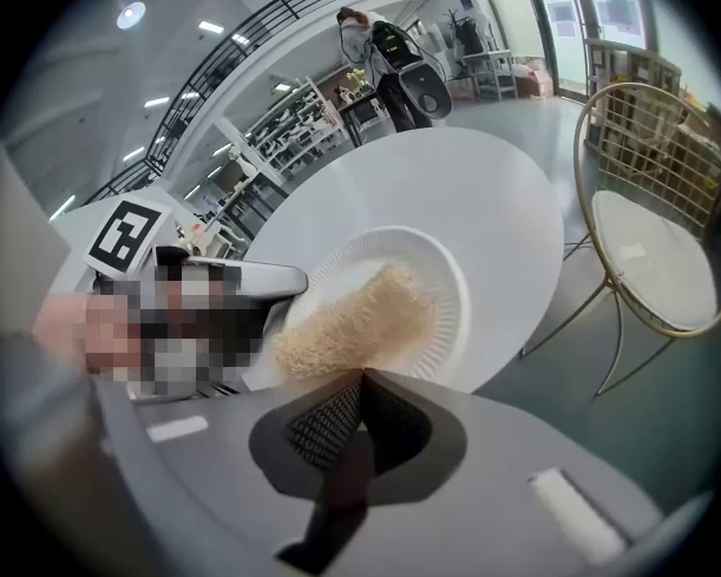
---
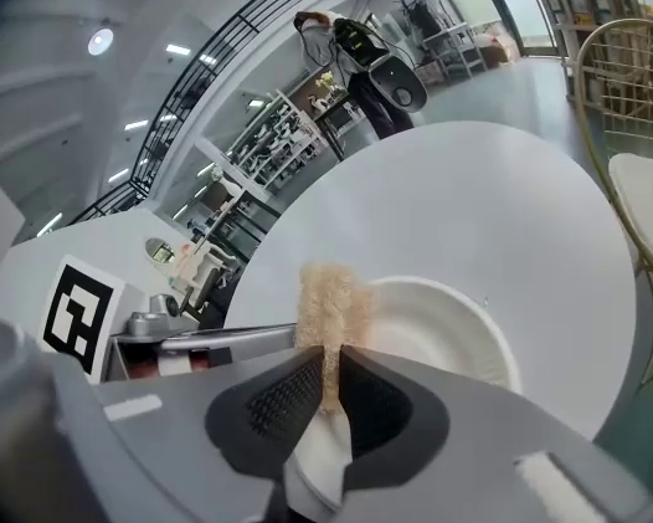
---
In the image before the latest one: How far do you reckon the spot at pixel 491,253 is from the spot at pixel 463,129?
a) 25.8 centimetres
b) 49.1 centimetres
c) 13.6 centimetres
a

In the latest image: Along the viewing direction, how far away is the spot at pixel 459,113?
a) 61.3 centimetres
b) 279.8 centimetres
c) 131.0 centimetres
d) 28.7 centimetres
c

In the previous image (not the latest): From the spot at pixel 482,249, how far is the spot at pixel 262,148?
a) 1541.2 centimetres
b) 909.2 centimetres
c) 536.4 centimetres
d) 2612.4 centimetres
c

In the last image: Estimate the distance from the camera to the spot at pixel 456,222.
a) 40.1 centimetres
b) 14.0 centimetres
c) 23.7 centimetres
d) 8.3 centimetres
b

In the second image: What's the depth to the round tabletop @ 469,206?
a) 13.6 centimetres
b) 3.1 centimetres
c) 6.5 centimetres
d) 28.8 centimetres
a

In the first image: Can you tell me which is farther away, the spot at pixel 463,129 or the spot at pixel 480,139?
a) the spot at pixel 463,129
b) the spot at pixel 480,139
a

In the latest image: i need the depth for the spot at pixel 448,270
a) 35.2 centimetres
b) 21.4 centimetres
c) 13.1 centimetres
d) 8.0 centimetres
c

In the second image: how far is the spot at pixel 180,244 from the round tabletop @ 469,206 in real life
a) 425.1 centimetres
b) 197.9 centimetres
a

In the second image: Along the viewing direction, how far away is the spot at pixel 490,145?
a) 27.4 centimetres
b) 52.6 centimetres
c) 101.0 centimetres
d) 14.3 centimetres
d

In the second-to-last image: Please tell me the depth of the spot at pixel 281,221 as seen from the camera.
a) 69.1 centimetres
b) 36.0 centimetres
b

